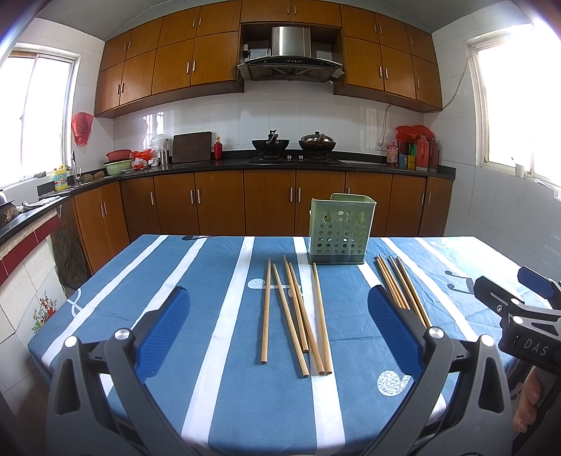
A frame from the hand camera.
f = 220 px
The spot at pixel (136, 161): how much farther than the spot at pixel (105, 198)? Roughly 0.46 meters
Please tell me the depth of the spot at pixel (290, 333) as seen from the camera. Roughly 0.27 meters
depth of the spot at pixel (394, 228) Roughly 1.64 meters
